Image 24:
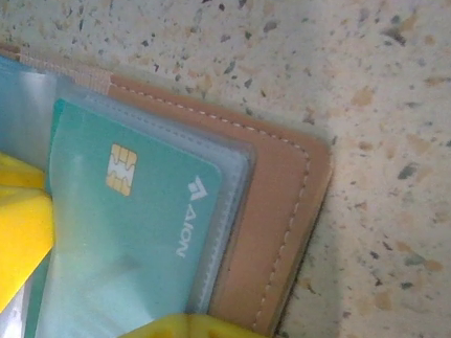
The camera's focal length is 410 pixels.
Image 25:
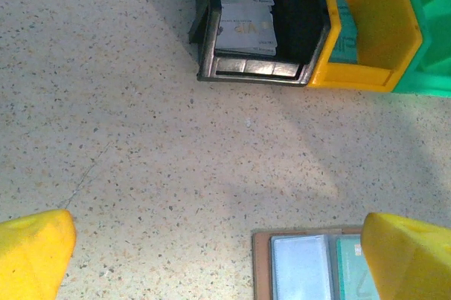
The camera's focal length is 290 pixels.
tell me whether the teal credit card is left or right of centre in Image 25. right
